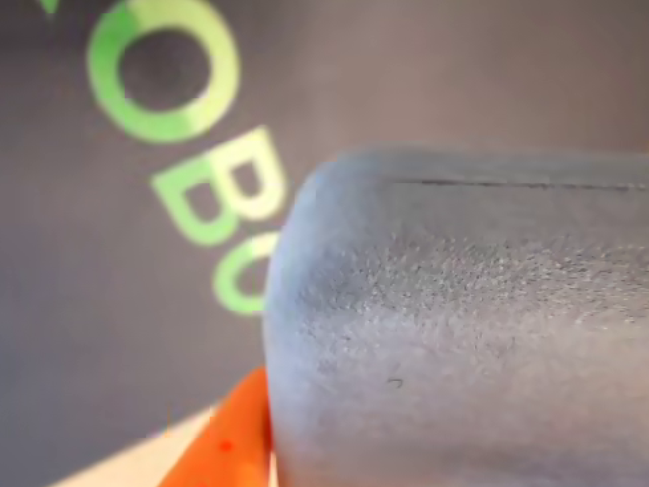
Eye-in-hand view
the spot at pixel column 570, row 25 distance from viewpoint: 23.5 centimeters.
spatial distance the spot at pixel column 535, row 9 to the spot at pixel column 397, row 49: 9.6 centimeters.
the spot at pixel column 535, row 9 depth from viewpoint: 22.4 centimeters.
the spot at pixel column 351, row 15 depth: 18.9 centimeters.
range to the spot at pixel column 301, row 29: 18.3 centimeters.
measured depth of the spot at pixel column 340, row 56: 19.5 centimeters.
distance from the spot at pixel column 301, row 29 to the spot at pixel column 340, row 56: 2.7 centimeters.
